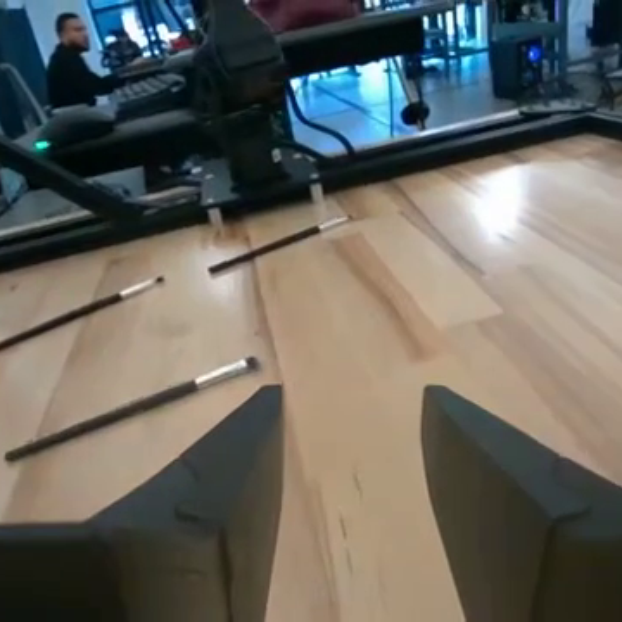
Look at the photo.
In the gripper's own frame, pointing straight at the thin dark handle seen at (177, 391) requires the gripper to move down.
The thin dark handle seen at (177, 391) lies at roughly 0.313 m from the camera.
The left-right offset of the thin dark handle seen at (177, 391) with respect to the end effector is 0.082 m to the left.
